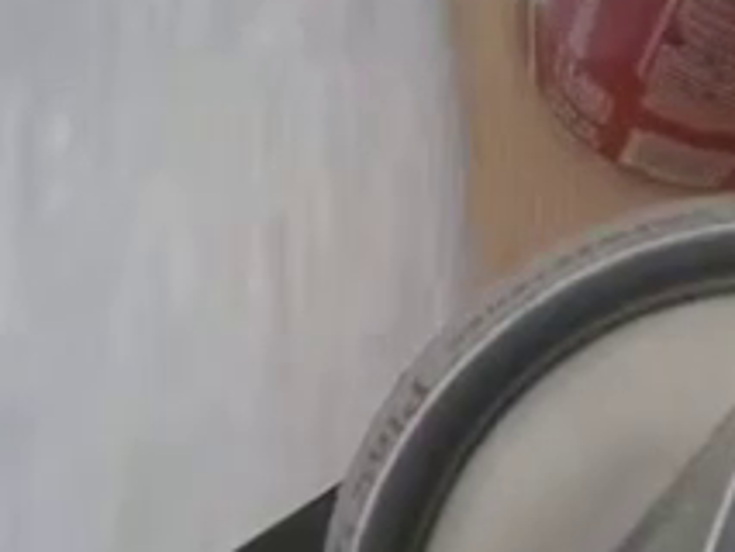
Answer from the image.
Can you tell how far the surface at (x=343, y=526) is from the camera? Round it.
8 cm
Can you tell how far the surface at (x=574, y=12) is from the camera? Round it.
14 cm
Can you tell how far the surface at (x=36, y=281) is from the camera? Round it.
24 cm
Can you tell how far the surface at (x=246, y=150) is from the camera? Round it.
24 cm
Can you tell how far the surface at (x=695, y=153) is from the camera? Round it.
16 cm
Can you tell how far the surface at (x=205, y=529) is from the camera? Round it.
23 cm
